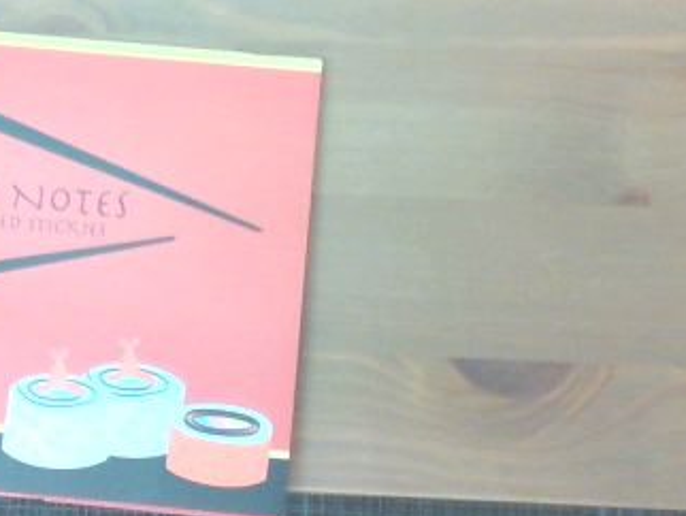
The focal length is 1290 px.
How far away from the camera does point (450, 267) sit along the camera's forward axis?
1.235 feet

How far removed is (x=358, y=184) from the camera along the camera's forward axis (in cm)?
37.3

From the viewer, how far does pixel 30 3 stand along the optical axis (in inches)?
14.35

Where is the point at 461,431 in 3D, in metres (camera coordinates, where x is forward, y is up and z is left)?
(0.378, -0.049, -0.033)

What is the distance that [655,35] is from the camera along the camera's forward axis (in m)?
0.381

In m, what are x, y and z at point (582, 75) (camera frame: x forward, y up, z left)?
(0.379, 0.053, -0.069)

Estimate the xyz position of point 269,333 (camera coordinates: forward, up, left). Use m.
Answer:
(0.366, -0.021, 0.021)

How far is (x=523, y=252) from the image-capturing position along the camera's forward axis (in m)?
0.378

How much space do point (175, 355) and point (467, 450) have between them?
0.087m

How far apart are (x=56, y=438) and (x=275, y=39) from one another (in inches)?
5.09

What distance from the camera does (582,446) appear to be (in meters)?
0.381

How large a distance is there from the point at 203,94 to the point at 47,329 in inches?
3.14

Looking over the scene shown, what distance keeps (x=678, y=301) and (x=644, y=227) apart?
23 mm

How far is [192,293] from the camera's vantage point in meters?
0.364

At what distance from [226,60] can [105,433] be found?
11.1cm

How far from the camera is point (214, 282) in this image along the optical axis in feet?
1.196

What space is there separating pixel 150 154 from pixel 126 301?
0.139 feet

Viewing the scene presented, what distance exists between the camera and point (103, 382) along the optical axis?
361 millimetres
